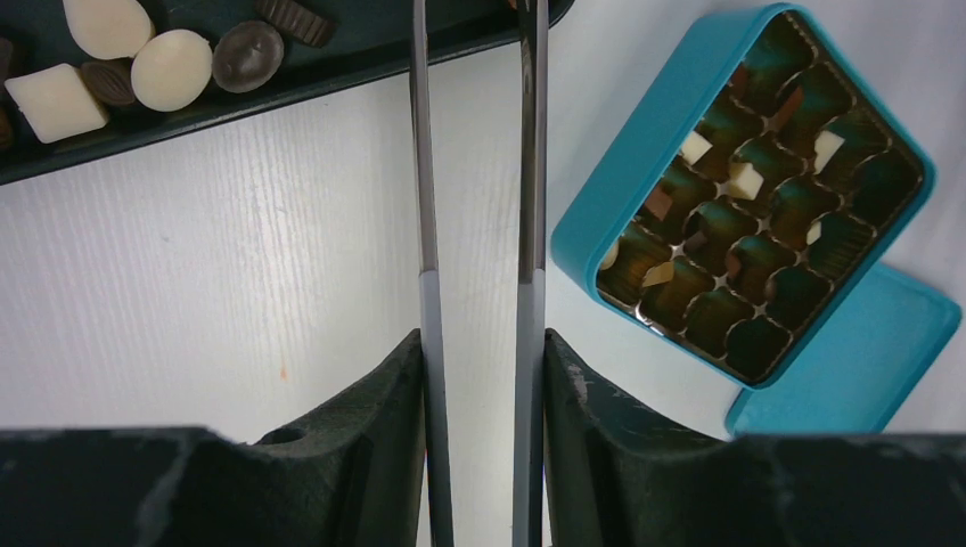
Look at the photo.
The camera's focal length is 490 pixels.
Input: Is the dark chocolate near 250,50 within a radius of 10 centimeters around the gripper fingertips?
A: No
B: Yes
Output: A: No
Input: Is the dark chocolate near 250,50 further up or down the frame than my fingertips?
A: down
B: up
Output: B: up
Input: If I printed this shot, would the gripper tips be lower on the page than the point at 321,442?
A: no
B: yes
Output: A: no
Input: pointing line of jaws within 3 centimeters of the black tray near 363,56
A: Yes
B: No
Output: B: No
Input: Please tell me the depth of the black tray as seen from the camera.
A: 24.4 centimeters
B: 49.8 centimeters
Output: A: 24.4 centimeters
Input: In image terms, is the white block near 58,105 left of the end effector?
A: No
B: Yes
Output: B: Yes
